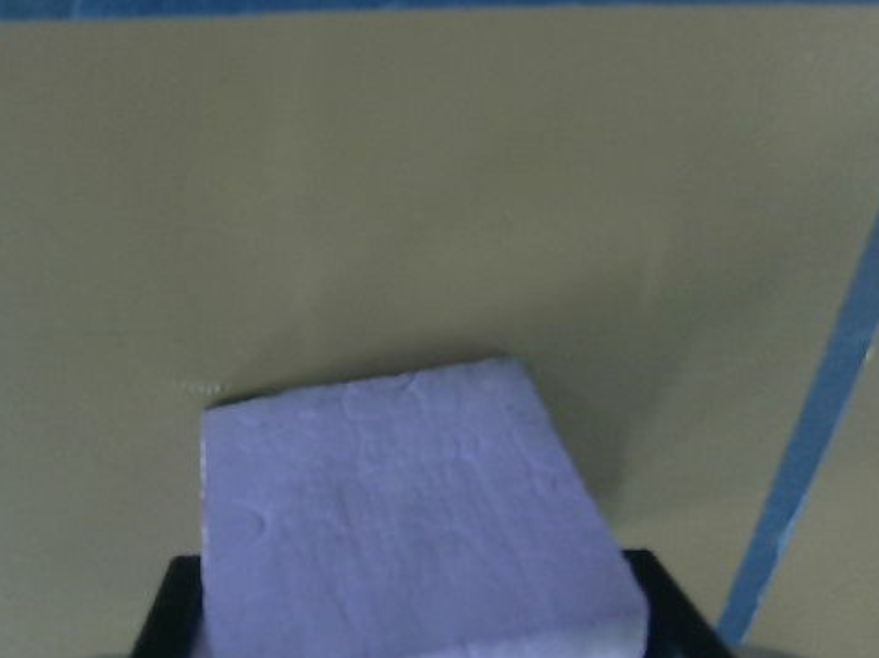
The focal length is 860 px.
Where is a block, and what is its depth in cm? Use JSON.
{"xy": [399, 549], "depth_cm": 12.8}
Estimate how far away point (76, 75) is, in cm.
13.0
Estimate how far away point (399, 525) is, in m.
0.132
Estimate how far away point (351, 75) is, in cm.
13.5
